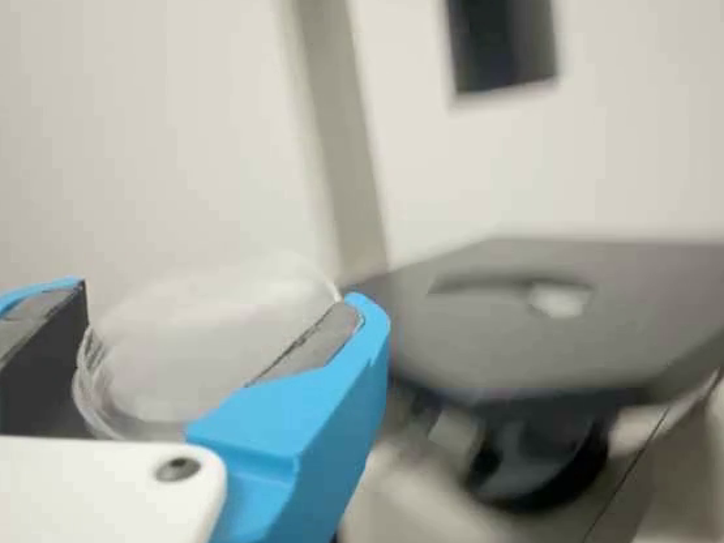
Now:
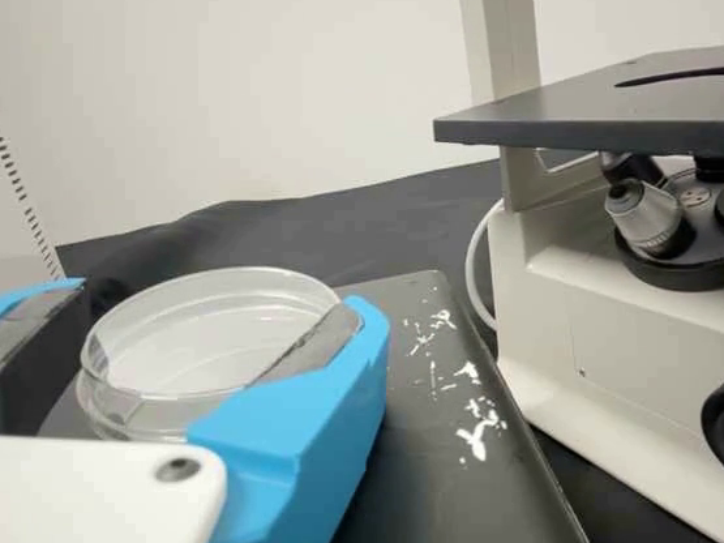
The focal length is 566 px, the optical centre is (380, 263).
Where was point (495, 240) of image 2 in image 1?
hidden
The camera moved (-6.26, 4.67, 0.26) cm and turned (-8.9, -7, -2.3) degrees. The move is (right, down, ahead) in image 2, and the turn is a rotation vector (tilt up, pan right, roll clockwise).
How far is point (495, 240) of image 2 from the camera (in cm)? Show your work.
Same point in image 1: hidden, so can't triangulate
Depth ≈ 28.1 cm
